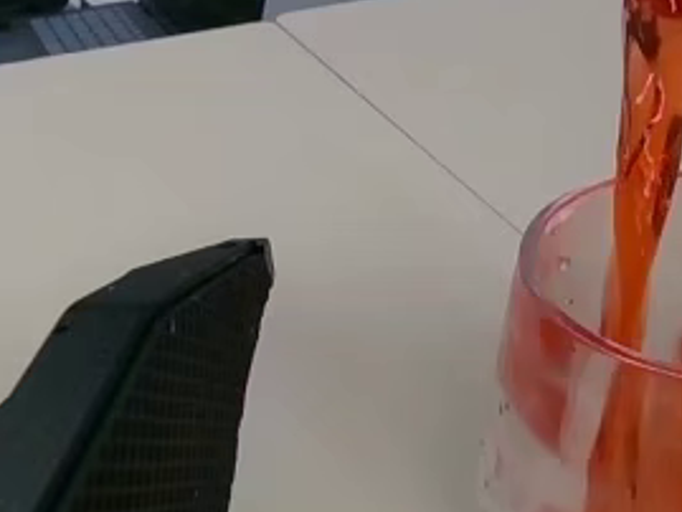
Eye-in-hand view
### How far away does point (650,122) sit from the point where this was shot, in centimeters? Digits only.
16.4

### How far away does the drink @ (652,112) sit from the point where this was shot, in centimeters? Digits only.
16.3

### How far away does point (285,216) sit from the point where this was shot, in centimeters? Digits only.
48.0

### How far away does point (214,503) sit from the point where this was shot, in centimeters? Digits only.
9.0

